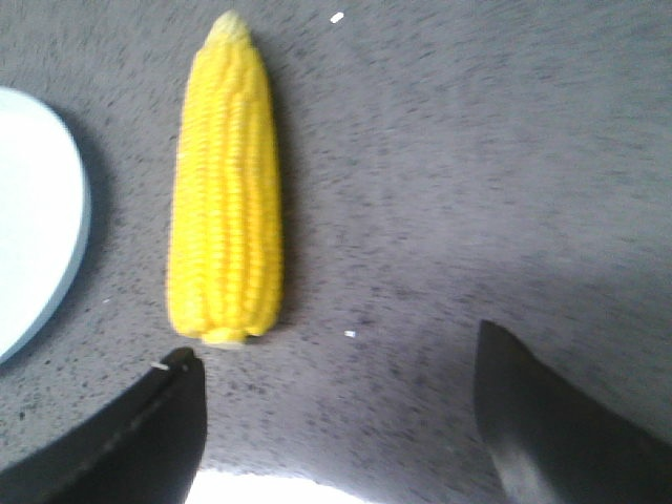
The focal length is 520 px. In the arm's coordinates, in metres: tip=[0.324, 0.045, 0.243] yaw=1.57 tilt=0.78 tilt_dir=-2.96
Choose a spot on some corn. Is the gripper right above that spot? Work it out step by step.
Corn: at (225, 256)
Where the gripper would land: (398, 420)
Error right in the image ≈ -0.066 m
Error up in the image ≈ 0.066 m
Image right, in the arm's axes = (cos(yaw), sin(yaw)) = (cos(1.57), sin(1.57)) = (0.001, 1.000)
Image up, in the arm's axes = (-sin(yaw), cos(yaw)) = (-1.000, 0.001)
Move = error right * image right + error up * image up = -0.066 * (0.001, 1.000) + 0.066 * (-1.000, 0.001) = (-0.066, -0.066) m
Goal = tip + move = (0.324, 0.045) + (-0.066, -0.066) = (0.258, -0.021) m
Distance to move = sqrt((-0.066)^2 + (-0.066)^2) = 0.093 m
Lined up (within 0.02 m)? 0.093 >= 0.02, so no
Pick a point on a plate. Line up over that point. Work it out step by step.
Plate: at (45, 202)
Where the gripper would land: (398, 420)
Error right in the image ≈ -0.190 m
Error up in the image ≈ 0.123 m
Image right, in the arm's axes = (cos(yaw), sin(yaw)) = (cos(1.57), sin(1.57)) = (0.001, 1.000)
Image up, in the arm's axes = (-sin(yaw), cos(yaw)) = (-1.000, 0.001)
Move = error right * image right + error up * image up = -0.190 * (0.001, 1.000) + 0.123 * (-1.000, 0.001) = (-0.123, -0.190) m
Goal = tip + move = (0.324, 0.045) + (-0.123, -0.190) = (0.201, -0.145) m
Distance to move = sqrt((-0.123)^2 + (-0.190)^2) = 0.226 m
Lined up before the move (within 0.02 m)? 0.226 >= 0.02, so no
